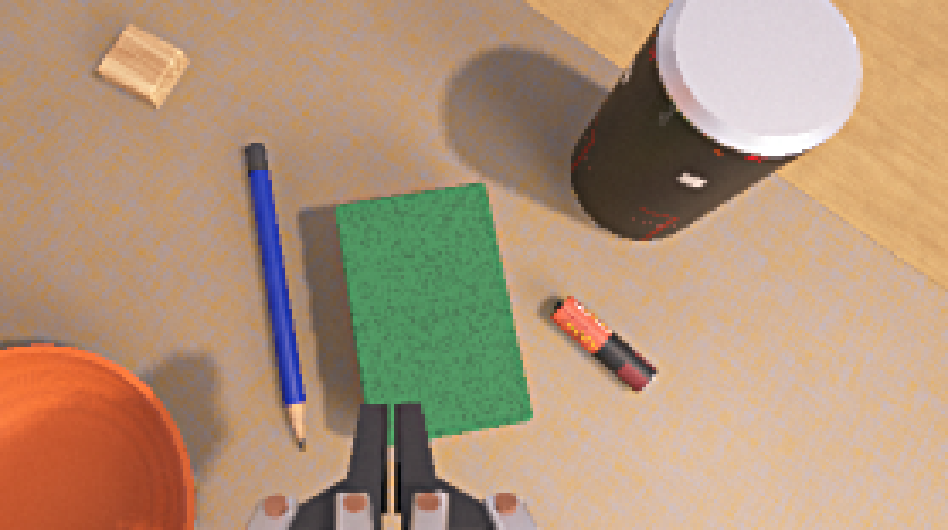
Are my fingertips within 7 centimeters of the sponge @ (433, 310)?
No.
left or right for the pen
left
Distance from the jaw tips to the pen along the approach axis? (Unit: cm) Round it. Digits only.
14
